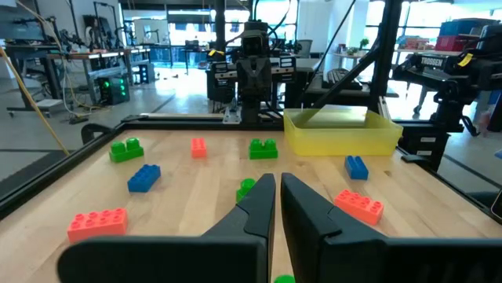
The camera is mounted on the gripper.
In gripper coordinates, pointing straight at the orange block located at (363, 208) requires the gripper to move down.
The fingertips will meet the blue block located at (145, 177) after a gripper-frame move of 198 mm to the left, 149 mm down and 297 mm forward.
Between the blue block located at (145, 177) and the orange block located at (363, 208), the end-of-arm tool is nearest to the orange block.
